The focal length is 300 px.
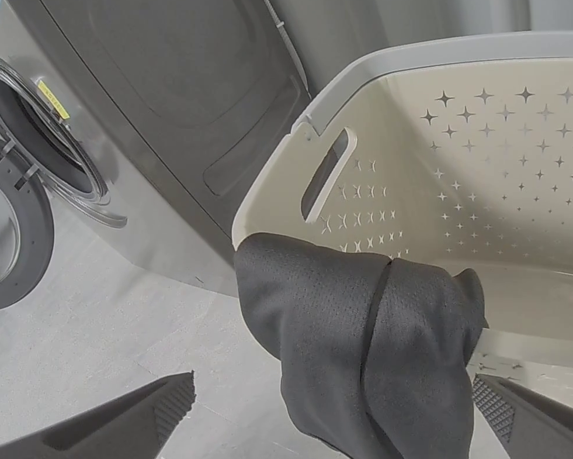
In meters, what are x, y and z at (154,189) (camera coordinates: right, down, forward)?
(-0.166, -0.049, 0.368)

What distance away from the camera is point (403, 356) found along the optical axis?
108 millimetres

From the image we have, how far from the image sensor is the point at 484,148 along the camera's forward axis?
28.7 centimetres

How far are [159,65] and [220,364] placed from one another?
0.515 metres

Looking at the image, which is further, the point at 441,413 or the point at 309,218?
the point at 309,218

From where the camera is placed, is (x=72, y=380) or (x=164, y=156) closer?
(x=164, y=156)

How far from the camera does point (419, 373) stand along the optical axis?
0.106 m

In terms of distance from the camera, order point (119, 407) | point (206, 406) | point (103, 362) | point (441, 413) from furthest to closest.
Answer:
point (103, 362) > point (206, 406) > point (441, 413) > point (119, 407)

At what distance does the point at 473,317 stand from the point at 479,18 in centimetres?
68.2

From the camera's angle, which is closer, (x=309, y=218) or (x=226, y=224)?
(x=309, y=218)

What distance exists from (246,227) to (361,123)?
0.183 metres

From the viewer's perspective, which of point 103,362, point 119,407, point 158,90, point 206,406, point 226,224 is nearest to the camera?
point 119,407

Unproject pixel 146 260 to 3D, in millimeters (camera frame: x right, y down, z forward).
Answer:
(-357, 78, 746)

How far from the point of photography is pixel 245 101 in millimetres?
471

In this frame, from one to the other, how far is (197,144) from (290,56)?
0.297 metres

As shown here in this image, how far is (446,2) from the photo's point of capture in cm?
51.2

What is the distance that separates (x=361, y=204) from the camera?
1.023ft

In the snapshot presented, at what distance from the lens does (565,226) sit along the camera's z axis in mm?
294

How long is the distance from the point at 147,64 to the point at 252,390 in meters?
0.520

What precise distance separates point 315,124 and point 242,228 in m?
0.123

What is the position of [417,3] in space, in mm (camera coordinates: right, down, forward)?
(271, -495, 525)

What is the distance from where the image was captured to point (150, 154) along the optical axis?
35.2cm

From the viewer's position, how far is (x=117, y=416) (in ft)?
0.221
